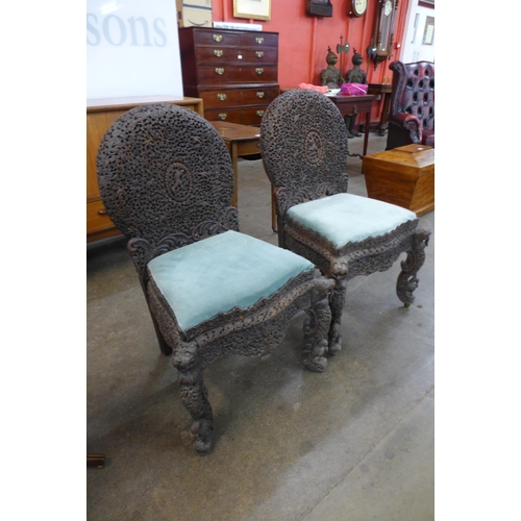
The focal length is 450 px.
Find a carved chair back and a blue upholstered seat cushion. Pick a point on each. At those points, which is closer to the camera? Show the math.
Carved chair back: at (166, 175), depth: about 137.6 cm
Blue upholstered seat cushion: at (223, 275), depth: about 123.8 cm
Depths: 123.8 < 137.6
Closer: blue upholstered seat cushion
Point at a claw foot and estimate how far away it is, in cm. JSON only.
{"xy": [203, 437], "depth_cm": 127.8}
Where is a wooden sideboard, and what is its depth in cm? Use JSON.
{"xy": [93, 141], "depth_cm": 192.9}
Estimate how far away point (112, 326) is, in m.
1.811
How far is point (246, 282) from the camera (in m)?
1.222
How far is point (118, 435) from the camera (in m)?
1.363
